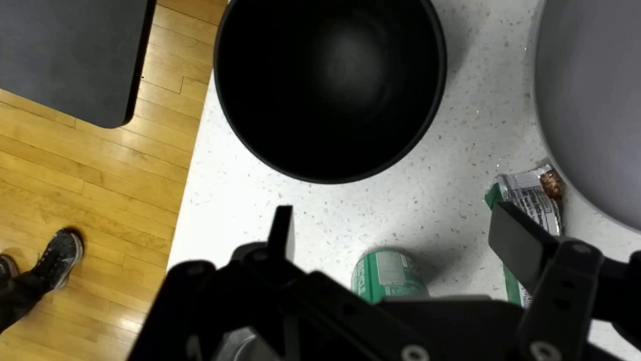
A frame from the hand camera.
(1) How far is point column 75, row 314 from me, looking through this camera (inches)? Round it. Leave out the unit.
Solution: 58
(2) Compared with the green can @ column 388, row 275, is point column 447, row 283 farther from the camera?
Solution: Yep
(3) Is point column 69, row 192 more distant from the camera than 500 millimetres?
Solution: Yep
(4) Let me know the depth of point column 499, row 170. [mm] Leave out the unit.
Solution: 260
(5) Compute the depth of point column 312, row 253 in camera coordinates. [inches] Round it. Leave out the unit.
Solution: 12
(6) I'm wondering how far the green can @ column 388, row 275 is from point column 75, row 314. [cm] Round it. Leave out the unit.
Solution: 169
